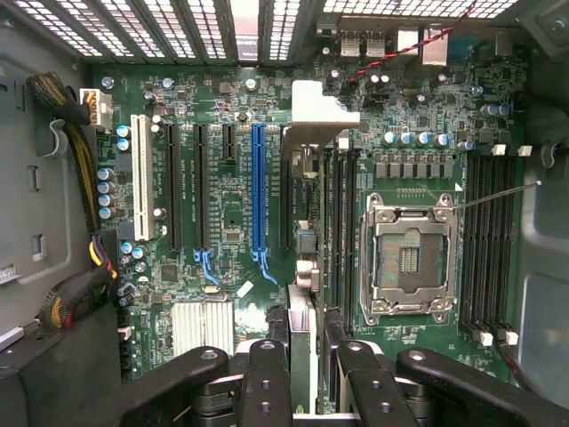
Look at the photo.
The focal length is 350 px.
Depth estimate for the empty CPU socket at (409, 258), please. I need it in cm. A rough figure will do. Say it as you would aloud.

twenty-seven centimetres

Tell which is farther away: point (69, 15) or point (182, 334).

point (182, 334)

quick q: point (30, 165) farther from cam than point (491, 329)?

no

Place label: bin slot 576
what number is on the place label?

576

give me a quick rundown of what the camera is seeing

It's a view into an open computer case with a green motherboard covered in slots, capacitors and connectors. A dark gripper comes in from the bottom edge, near the middle of the board. Bundled cables run down the left side and a vented metal panel is along the top.

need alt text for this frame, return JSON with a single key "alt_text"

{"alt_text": "Robot gripper reaching over a green motherboard inside an open computer case"}

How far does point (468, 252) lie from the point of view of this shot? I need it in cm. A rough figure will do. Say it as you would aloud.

twenty-seven centimetres

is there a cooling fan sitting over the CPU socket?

No, there's no fan over the socket.

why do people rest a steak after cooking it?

So it keeps more of its juices

